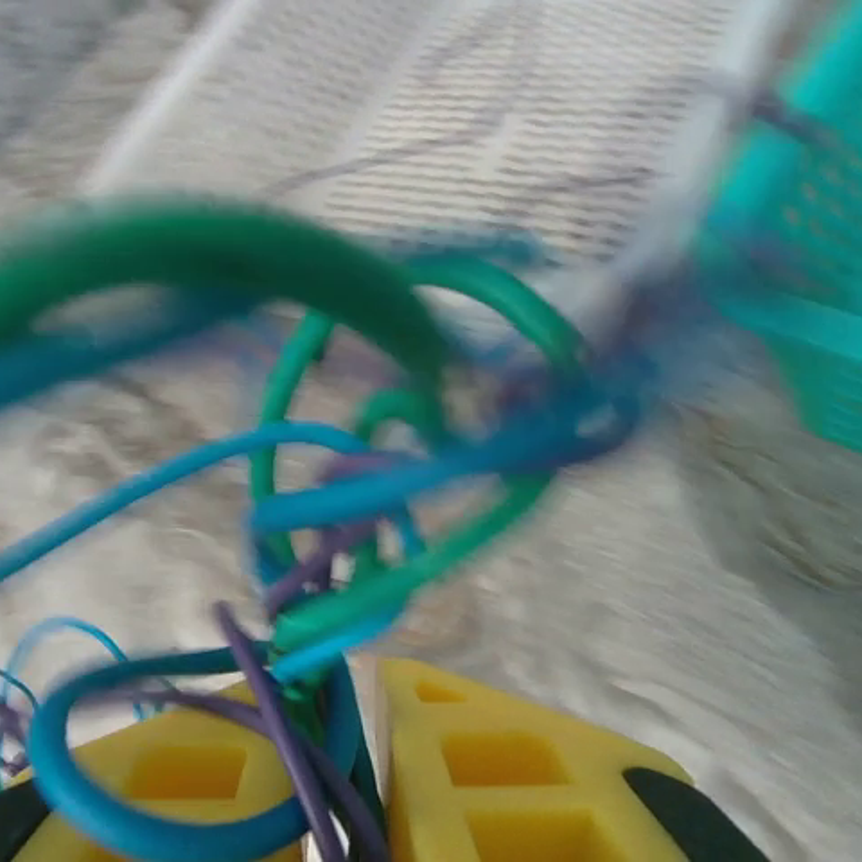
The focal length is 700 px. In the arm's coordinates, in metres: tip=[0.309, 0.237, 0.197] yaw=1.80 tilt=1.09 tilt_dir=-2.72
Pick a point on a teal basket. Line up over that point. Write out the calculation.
Teal basket: at (826, 309)
Where the gripper would land: (534, 828)
Error right in the picture ≈ 0.104 m
Error up in the picture ≈ 0.096 m
Picture right, in the arm's axes = (cos(yaw), sin(yaw)) = (cos(1.80), sin(1.80)) = (-0.227, 0.974)
Picture up, in the arm's axes = (-sin(yaw), cos(yaw)) = (-0.974, -0.227)
Move = error right · picture right + error up · picture up = 0.104 · (-0.227, 0.974) + 0.096 · (-0.974, -0.227) = (-0.117, 0.080) m
New position = tip + move = (0.309, 0.237) + (-0.117, 0.080) = (0.192, 0.317) m
Distance to move = √((-0.117)² + 0.080²) = 0.142 m
Lined up before moving (within 0.02 m)? 0.142 ≥ 0.02, so no
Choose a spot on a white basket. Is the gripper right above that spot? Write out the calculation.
White basket: at (388, 117)
Where the gripper would land: (534, 828)
Error right in the picture ≈ -0.020 m
Error up in the picture ≈ 0.387 m
Picture right, in the arm's axes = (cos(yaw), sin(yaw)) = (cos(1.80), sin(1.80)) = (-0.227, 0.974)
Picture up, in the arm's axes = (-sin(yaw), cos(yaw)) = (-0.974, -0.227)
Move = error right · picture right + error up · picture up = -0.020 · (-0.227, 0.974) + 0.387 · (-0.974, -0.227) = (-0.372, -0.107) m
New position = tip + move = (0.309, 0.237) + (-0.372, -0.107) = (-0.063, 0.130) m
Distance to move = √((-0.372)² + (-0.107)²) = 0.387 m
Lined up (within 0.02 m)? 0.387 ≥ 0.02, so no
